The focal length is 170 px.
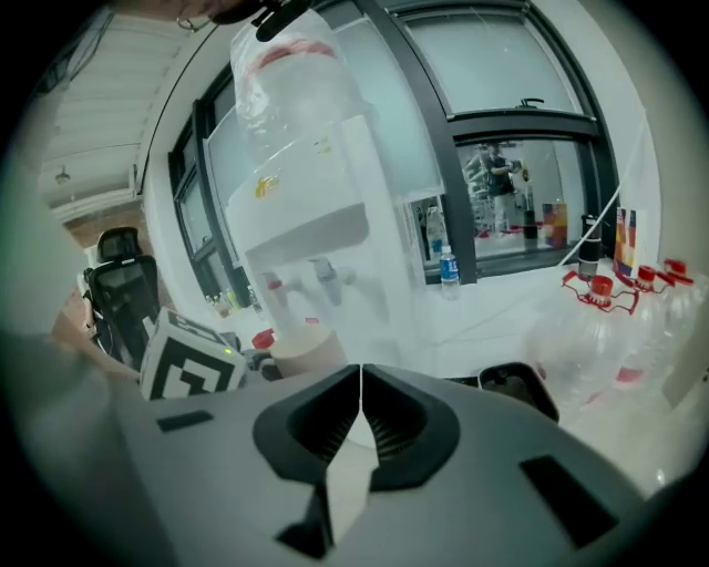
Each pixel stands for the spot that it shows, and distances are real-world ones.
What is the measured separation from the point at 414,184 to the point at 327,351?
0.769m

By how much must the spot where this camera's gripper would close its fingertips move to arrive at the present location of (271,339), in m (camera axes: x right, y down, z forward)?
(-0.247, 0.112, 0.340)

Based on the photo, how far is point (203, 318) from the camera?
1.423 metres

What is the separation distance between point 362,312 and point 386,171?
195 millimetres

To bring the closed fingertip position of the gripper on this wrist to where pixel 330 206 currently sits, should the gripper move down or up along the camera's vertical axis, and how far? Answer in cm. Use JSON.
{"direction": "up", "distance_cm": 14.1}

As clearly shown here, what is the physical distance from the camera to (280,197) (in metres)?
0.195

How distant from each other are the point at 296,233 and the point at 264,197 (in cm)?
7.3

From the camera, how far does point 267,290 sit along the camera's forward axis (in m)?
0.295

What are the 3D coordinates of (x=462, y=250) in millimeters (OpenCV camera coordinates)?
(432, -135, 624)

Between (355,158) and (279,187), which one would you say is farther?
(279,187)

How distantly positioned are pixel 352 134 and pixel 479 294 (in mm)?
684

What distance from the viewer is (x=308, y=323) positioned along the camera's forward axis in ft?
1.042

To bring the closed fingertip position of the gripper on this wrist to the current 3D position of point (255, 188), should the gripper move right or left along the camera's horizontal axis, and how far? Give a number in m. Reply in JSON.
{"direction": "left", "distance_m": 0.143}

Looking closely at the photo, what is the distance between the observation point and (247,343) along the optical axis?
72.5cm

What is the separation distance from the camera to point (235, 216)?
242 millimetres

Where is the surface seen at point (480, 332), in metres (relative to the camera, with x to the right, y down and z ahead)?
(0.393, 0.160, 0.460)

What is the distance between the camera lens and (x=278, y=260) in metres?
0.258

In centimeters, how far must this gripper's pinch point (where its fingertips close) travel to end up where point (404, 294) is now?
12.2

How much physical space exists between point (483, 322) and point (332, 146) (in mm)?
608

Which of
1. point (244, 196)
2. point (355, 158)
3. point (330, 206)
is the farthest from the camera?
point (244, 196)

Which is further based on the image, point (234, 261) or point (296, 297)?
point (234, 261)

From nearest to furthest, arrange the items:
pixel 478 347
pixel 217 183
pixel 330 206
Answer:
pixel 330 206
pixel 478 347
pixel 217 183

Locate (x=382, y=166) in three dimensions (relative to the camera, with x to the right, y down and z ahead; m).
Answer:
(0.026, -0.124, 0.156)

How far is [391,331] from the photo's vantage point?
0.244 metres

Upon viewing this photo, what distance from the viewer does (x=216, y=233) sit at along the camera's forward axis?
3.723 ft

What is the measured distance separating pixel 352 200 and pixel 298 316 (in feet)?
0.783
